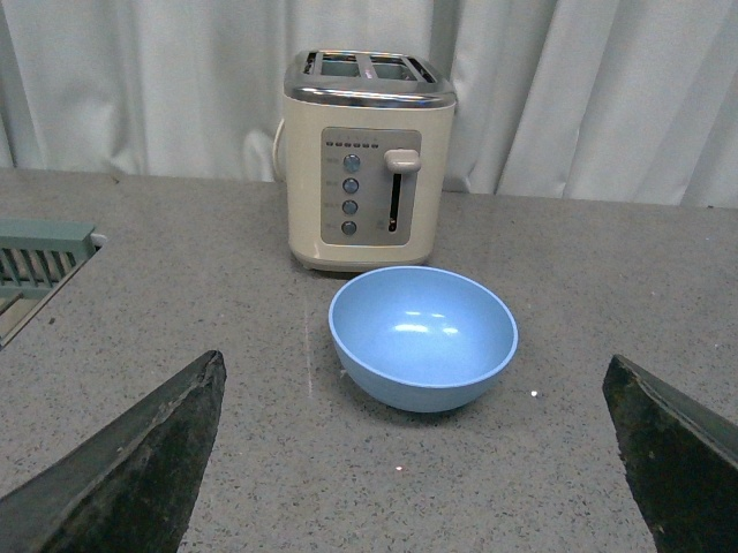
the point at (168, 144) z distance from camera: 0.665 metres
the point at (502, 498) or the blue bowl at (421, 338) farther away: the blue bowl at (421, 338)
depth order the cream toaster at (367, 160) vs the point at (444, 60) - farther: the point at (444, 60)
lens-to-point at (727, 173) distance: 0.701 metres
camera range to the point at (351, 156): 0.402 metres
